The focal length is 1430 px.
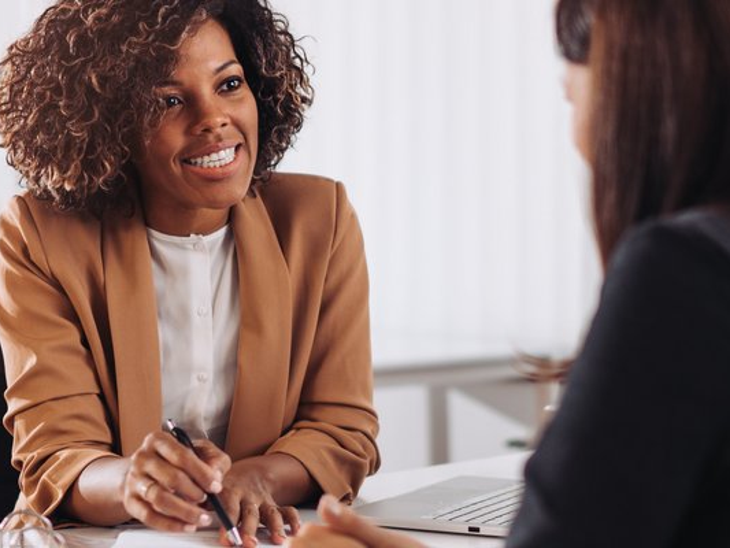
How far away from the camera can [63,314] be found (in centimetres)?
162

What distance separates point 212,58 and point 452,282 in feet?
7.85

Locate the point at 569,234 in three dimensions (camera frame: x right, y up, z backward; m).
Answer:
(0.52, 0.10, -3.66)

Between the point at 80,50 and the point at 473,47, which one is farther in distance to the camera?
the point at 473,47

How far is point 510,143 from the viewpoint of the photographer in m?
3.77

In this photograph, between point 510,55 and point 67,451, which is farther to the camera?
point 510,55

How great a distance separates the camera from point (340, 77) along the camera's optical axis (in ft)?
13.8

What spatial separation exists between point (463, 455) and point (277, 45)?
8.10 feet

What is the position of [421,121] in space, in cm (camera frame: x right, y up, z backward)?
(16, 43, -400)

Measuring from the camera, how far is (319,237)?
1.75 meters

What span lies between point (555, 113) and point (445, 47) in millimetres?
413

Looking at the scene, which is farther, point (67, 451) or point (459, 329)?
point (459, 329)

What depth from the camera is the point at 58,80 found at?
1669 millimetres

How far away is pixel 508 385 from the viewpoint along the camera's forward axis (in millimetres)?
3982

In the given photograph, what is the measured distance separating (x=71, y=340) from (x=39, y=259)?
104mm

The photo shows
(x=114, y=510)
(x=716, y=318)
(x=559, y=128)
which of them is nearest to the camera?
(x=716, y=318)

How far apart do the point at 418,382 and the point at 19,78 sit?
1.99 m

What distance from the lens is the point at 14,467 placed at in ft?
5.60

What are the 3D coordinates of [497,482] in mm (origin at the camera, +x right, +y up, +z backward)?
(156, -245, -1678)

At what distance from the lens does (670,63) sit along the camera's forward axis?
32.7 inches

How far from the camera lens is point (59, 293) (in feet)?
5.31

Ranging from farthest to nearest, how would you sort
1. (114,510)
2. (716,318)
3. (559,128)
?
(559,128) → (114,510) → (716,318)

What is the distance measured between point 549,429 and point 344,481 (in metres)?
0.84
